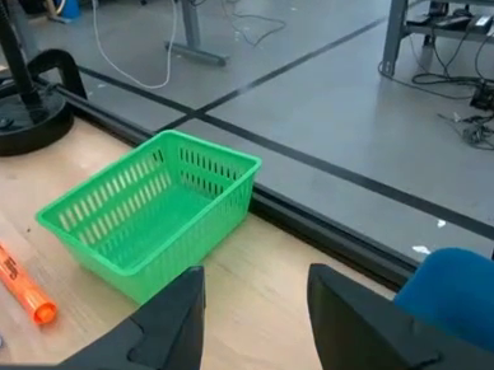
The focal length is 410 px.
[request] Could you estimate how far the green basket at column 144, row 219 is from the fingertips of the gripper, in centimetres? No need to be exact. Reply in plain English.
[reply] Right now, the green basket at column 144, row 219 is 28 centimetres from the gripper tips.
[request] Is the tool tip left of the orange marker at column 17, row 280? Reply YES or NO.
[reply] NO
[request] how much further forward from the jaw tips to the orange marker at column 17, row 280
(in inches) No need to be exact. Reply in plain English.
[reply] The axial distance from the jaws to the orange marker at column 17, row 280 is 7 inches.
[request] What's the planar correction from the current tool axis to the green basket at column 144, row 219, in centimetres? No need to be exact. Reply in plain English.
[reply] To line the gripper up with the green basket at column 144, row 219 in its own frame, it should move 8 centimetres to the left and 9 centimetres down.
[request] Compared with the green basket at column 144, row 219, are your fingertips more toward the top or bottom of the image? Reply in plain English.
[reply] The fingertips are nearer the bottom of the image than the green basket at column 144, row 219.
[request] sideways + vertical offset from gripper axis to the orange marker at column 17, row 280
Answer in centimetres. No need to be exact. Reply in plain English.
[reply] To center the orange marker at column 17, row 280 on the tool axis, the gripper moves 16 centimetres to the left and 11 centimetres down.
